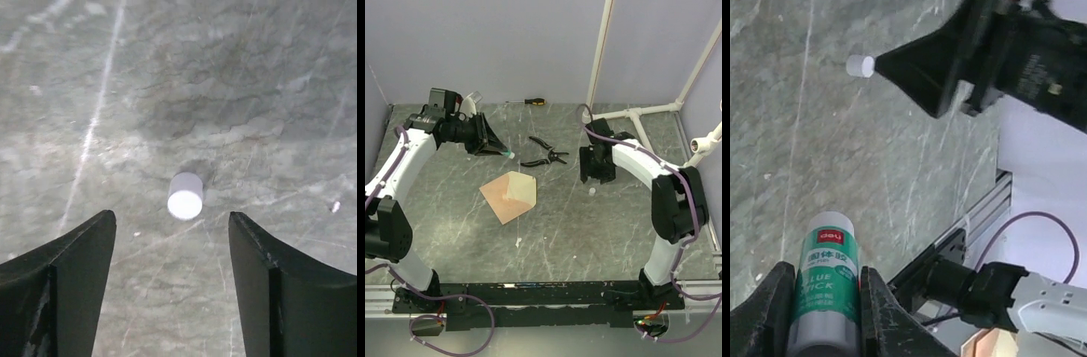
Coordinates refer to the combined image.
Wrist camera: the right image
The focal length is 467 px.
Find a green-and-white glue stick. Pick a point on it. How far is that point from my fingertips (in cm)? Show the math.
Where the fingertips would meet: at (831, 274), depth ~ 14.9 cm
Green-and-white glue stick: at (826, 287), depth ~ 12.0 cm
Ahead = object depth - fingertip depth = 12.0 - 14.9 = -2.9 cm
Right of the fingertips ~ 0.0 cm
Down from the fingertips ~ 0.0 cm
Distance = sqrt(ahead**2 + right**2 + down**2) = sqrt((-2.9)**2 + 0.0**2 + 0.0**2) = 2.9 cm
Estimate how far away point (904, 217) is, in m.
0.614
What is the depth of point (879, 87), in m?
0.501
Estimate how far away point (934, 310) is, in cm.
73.8
